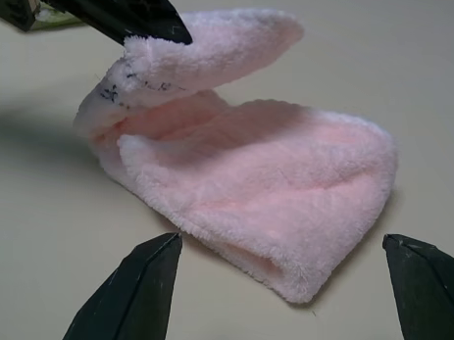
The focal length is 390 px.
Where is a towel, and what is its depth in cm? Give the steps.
Position in the image: (278, 184)
Edges: (127, 40), (372, 224)
Size in pixels = sqrt((372 - 127)^2 + (224 - 40)^2) = 306 px
True size: about 16.9 cm
Depth = focal length * true size / size in pixels = 390 * 16.9 / 306 = 21.5 cm
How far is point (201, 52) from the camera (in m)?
0.203
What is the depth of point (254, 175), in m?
0.229
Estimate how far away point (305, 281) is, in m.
0.193
